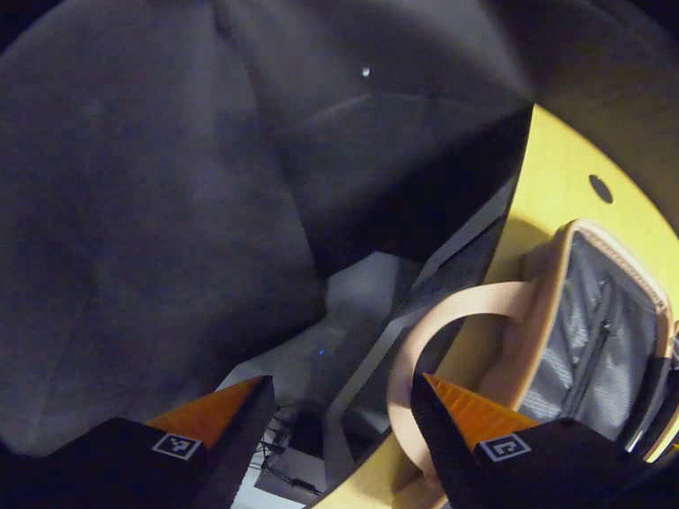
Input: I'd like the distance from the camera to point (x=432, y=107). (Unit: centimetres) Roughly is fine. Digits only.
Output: 42
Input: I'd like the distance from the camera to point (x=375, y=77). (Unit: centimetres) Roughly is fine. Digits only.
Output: 34
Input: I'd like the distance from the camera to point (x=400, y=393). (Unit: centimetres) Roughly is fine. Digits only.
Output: 15
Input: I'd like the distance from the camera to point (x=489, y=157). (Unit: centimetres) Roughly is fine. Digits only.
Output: 55
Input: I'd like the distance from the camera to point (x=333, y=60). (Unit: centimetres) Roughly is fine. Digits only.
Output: 28
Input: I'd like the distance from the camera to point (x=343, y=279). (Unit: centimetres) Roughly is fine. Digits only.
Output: 107
